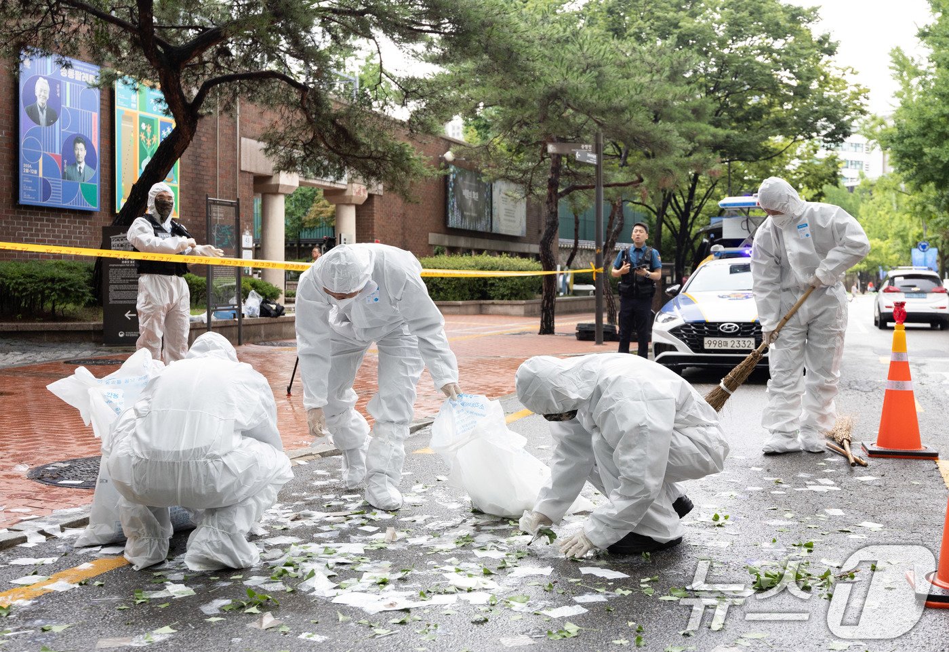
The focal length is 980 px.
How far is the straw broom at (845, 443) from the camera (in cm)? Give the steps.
Opposite edges: (838, 416), (853, 466)
Physical size ~ 38.1 cm
Apparent size = sqrt((853 - 838)**2 + (466 - 416)**2) = 52 px
Depth = focal length * physical size / apparent size = 980 * 38.1 / 52 = 718.0 cm
